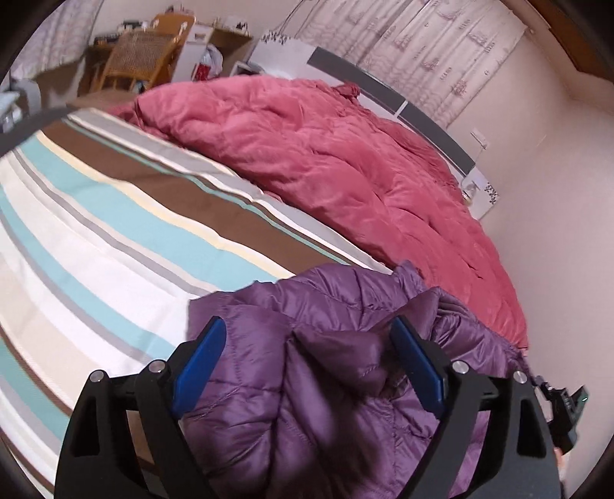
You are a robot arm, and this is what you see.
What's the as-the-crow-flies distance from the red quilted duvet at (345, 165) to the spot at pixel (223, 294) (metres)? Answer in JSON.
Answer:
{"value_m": 0.43}
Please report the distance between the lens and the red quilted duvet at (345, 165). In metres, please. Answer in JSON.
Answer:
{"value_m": 0.49}
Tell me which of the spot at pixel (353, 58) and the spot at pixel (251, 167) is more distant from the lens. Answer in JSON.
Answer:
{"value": "spot at pixel (353, 58)"}
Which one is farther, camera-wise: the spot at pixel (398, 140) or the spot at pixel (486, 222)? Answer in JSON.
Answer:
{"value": "spot at pixel (486, 222)"}
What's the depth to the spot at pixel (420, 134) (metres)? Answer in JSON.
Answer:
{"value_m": 1.72}
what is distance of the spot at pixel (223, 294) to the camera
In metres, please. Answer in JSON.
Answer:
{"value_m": 0.16}
